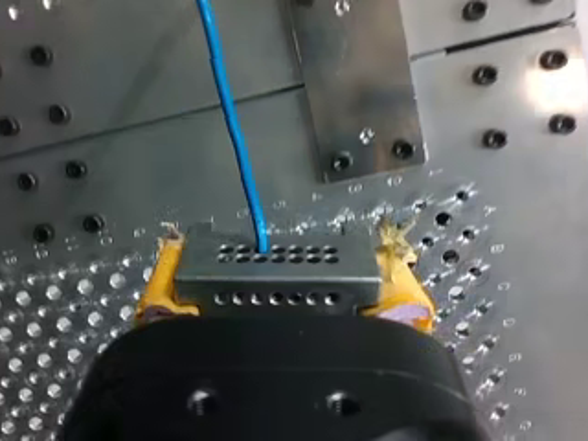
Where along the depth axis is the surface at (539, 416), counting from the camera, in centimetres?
29.8 cm.
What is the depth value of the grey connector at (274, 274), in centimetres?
11.5 cm.
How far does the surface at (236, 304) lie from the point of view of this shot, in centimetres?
11.7 cm.
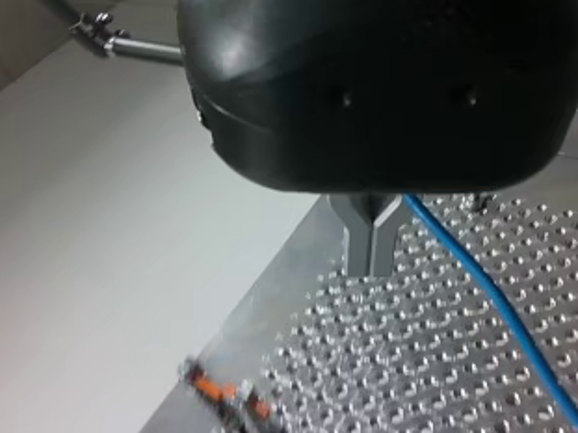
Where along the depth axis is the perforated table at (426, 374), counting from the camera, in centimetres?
36.8 cm.
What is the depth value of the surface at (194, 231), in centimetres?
159.9 cm.
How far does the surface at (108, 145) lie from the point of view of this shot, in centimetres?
199.2 cm.
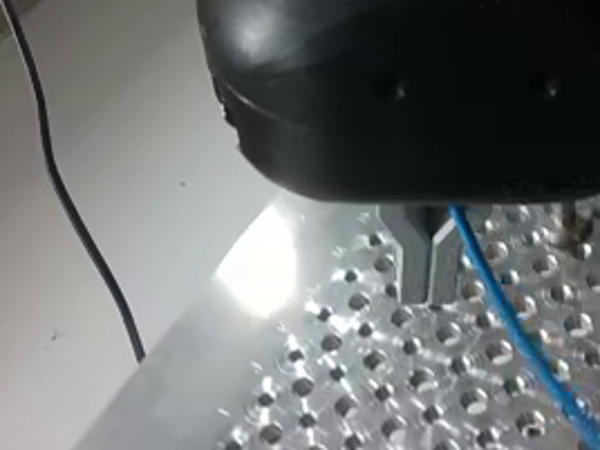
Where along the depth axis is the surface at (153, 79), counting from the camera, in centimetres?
187.5 cm.
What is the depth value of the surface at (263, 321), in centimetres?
27.5 cm.
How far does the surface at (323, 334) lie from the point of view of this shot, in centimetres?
26.0 cm.
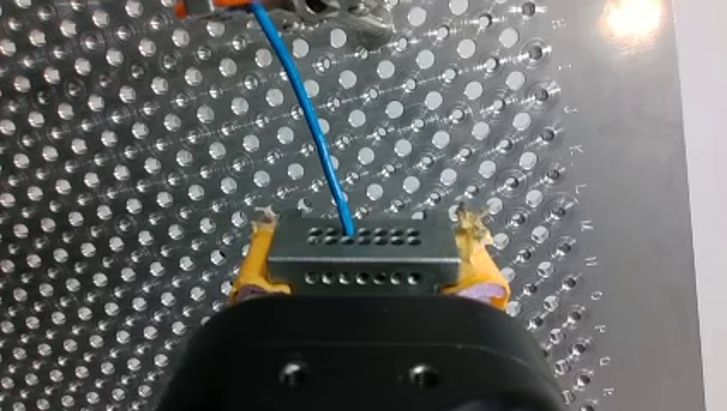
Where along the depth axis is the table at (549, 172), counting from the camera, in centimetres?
26.3 cm.
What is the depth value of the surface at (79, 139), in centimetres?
29.6 cm.
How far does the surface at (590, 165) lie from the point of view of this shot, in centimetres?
25.9 cm.
